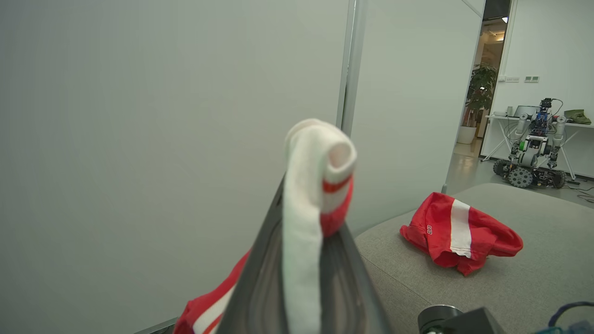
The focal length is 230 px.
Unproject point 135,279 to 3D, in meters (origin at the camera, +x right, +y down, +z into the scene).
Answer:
(-0.377, 0.281, 0.509)

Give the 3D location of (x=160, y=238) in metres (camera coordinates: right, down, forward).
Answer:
(-0.322, 0.185, 0.523)

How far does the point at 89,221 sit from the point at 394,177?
1065mm

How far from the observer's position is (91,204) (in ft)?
1.408

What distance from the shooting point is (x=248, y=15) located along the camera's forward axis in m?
0.510

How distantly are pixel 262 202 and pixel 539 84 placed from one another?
4.039 metres

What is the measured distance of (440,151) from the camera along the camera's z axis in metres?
1.264

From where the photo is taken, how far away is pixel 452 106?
1.217 meters

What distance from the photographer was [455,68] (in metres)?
1.145

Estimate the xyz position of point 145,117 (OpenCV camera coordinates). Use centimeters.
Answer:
(-30.7, -8.6, 44.9)

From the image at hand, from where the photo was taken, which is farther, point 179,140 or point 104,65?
point 179,140

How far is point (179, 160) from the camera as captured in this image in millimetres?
509

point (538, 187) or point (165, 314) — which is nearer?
point (165, 314)

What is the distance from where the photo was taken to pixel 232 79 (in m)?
0.532

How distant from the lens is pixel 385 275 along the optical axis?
0.470 metres

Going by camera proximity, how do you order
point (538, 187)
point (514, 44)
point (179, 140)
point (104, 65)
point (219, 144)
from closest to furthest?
point (104, 65) → point (179, 140) → point (219, 144) → point (538, 187) → point (514, 44)

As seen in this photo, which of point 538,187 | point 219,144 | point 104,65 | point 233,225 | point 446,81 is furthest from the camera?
point 538,187

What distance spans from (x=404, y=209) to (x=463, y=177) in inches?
80.89

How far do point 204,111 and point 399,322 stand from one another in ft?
1.930

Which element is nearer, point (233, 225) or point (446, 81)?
point (233, 225)

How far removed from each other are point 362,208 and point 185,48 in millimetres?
848

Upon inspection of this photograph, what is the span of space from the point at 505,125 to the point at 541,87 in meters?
0.611

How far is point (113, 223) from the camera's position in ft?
1.510
